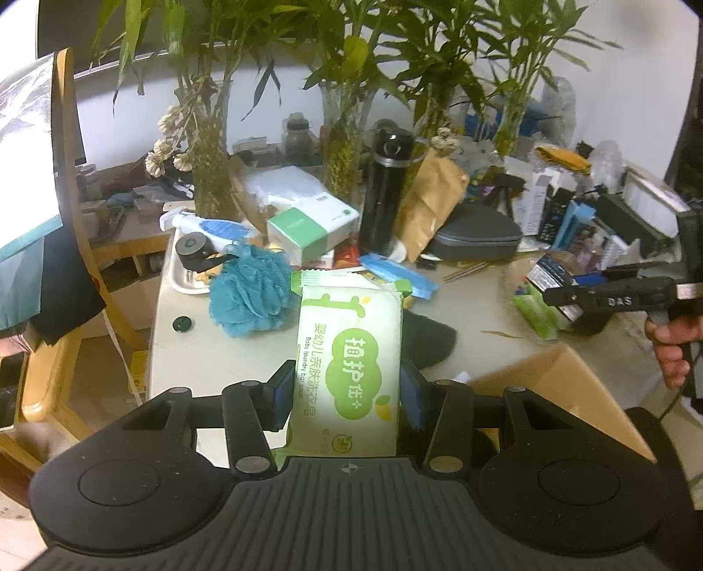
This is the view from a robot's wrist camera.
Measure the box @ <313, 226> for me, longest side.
About 13.9 cm
